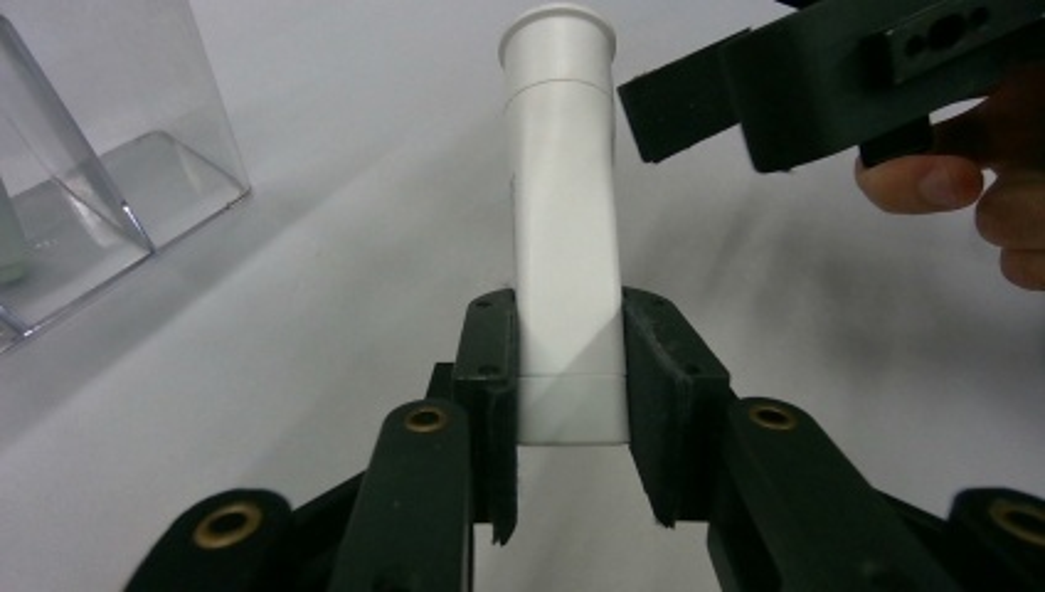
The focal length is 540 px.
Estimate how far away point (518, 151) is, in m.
0.092
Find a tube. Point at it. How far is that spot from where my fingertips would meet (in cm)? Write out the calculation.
Where the fingertips would meet: pixel (568, 331), depth ≈ 11.4 cm
Tube: pixel (565, 233), depth ≈ 8.6 cm
Forward = object depth − fingertip depth = 8.6 − 11.4 = -2.8 cm
Right of the fingertips ≈ -0.3 cm
Down from the fingertips ≈ -1.8 cm
Straight-line distance = √(forward² + right² + down²) = √((-2.8)² + (-0.3)² + (-1.8)²) = 3.3 cm
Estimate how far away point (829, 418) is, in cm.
18.1
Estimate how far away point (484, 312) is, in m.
0.088
